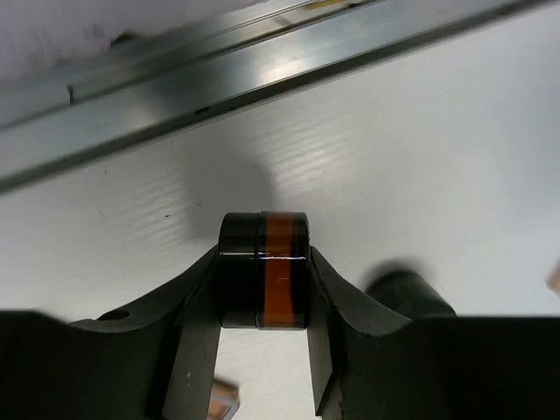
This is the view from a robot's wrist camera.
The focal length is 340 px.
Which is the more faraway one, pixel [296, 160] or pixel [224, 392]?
Pixel [224, 392] is further away.
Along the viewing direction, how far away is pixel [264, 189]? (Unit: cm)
I'd estimate 17.6 cm.
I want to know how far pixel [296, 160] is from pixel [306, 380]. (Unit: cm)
Roughly 14.7 cm.
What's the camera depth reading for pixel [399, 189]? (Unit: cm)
Pixel [399, 189] sits about 18.7 cm away.
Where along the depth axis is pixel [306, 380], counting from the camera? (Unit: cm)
Around 22.5 cm.
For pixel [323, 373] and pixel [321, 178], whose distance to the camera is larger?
Pixel [321, 178], I'd say.
